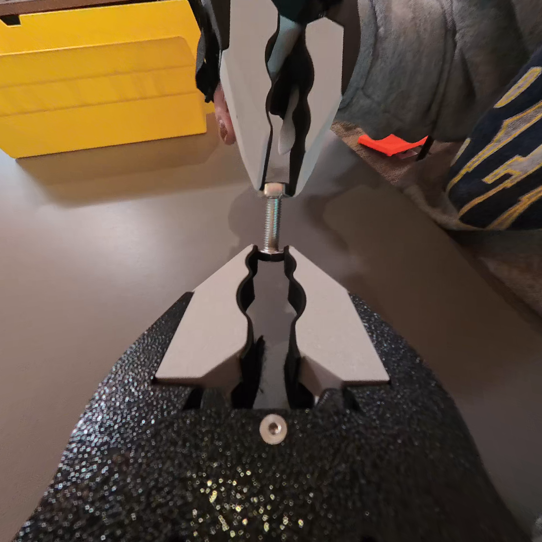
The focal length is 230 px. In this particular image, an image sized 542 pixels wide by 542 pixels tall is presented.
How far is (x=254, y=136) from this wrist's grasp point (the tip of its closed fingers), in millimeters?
65

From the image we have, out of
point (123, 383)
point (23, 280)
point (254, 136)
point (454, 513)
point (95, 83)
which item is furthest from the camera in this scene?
point (95, 83)

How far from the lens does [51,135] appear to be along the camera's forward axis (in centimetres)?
29.0

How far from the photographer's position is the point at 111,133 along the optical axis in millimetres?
301

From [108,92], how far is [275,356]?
1.124 feet

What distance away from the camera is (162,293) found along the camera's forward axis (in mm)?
187

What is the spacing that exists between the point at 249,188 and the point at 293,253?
16.1 centimetres

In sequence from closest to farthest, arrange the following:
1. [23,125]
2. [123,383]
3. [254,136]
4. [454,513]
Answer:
[454,513] → [123,383] → [254,136] → [23,125]

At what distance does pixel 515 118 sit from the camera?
169mm

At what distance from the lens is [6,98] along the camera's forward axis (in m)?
0.250

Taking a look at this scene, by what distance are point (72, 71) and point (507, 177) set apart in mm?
414

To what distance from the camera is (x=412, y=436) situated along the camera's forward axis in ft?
0.171

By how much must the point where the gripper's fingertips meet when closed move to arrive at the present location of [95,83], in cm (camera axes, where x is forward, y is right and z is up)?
(10.1, -19.5, 19.3)

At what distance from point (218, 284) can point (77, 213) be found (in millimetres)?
245

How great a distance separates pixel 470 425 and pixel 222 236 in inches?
8.73

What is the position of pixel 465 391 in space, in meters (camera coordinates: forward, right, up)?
(0.141, 0.120, -0.074)

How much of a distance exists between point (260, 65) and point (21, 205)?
0.313 m

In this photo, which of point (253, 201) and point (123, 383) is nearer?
point (123, 383)

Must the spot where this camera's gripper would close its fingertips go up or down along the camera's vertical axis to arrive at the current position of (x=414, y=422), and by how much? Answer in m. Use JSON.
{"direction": "down", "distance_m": 0.052}

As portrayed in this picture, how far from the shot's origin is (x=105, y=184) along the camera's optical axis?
272 millimetres

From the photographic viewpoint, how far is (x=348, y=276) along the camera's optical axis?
19.0cm

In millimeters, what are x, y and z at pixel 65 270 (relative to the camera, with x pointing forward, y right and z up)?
(204, -184, 0)

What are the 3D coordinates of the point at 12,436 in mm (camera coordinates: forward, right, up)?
(137, -156, -100)

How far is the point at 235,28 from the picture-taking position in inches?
4.33

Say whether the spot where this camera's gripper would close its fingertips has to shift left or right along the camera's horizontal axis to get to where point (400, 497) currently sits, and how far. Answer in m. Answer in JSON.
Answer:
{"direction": "right", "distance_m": 0.023}

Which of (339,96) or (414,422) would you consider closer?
(414,422)

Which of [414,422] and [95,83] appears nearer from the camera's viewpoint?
[414,422]
